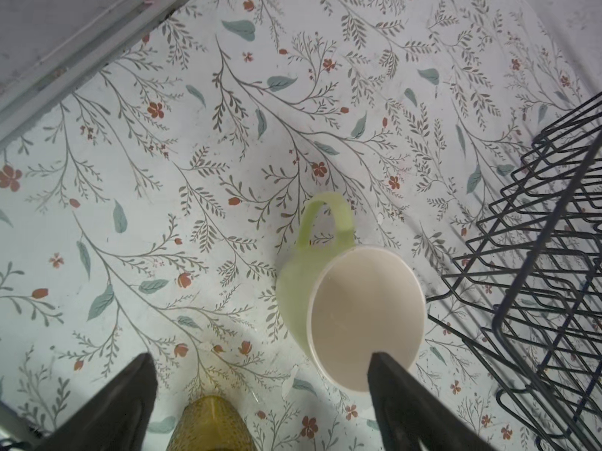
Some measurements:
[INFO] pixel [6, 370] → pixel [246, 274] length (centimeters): 19
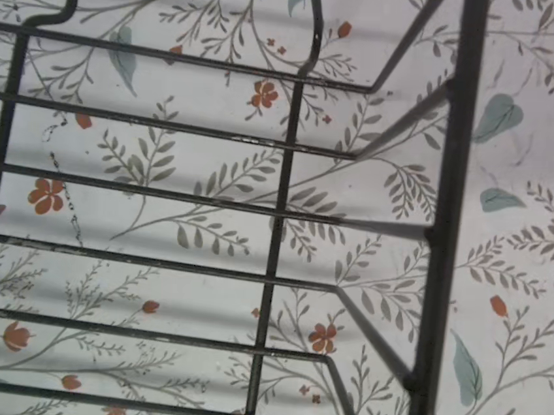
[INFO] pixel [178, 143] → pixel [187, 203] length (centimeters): 3
